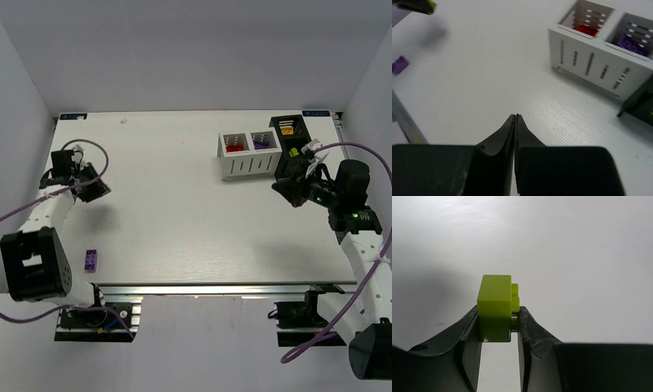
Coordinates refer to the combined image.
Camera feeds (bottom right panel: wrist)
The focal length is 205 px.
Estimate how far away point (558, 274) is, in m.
0.28
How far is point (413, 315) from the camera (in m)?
0.21
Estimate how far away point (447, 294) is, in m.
0.22
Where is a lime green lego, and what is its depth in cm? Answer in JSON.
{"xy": [495, 300], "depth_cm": 11.4}
